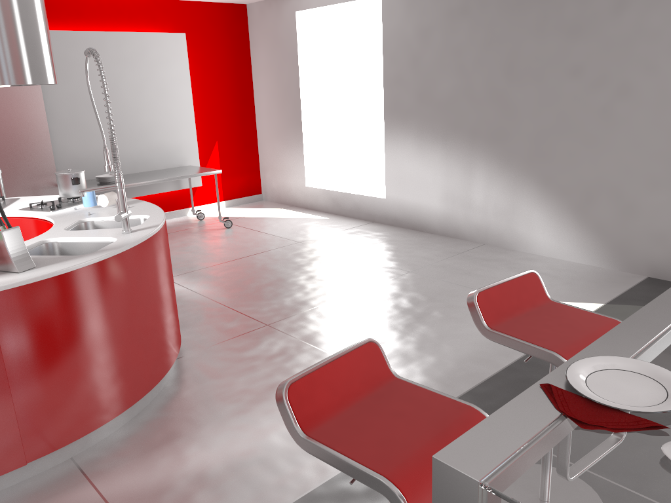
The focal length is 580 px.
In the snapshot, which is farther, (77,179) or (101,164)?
(101,164)

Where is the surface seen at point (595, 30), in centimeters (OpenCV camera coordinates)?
(200, -170, 446)

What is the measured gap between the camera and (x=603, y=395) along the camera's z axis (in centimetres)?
109

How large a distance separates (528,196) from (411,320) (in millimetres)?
1979

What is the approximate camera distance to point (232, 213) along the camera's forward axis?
7.55 metres

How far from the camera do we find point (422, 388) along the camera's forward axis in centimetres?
165

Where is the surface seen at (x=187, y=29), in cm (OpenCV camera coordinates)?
(-180, -271, 710)

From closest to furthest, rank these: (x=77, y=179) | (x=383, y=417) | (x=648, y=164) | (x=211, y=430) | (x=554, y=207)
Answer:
1. (x=383, y=417)
2. (x=211, y=430)
3. (x=77, y=179)
4. (x=648, y=164)
5. (x=554, y=207)

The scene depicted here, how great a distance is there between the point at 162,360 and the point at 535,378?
2009 mm

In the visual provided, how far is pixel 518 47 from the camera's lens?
4.95 meters

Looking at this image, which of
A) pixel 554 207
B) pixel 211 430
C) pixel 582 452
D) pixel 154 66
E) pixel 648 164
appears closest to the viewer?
pixel 582 452

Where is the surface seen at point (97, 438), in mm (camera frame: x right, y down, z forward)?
(-1125, 883, 2744)

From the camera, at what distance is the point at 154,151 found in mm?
6778

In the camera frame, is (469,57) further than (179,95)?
No

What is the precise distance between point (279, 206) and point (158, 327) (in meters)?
4.84

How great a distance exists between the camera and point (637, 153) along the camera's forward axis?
443 cm

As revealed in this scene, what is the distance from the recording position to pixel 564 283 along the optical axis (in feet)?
14.8

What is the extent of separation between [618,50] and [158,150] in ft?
16.0

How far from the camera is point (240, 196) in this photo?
8054 mm

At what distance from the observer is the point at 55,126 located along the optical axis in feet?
19.7

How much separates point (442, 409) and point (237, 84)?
6878 mm

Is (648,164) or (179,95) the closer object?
(648,164)

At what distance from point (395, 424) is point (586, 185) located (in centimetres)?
394
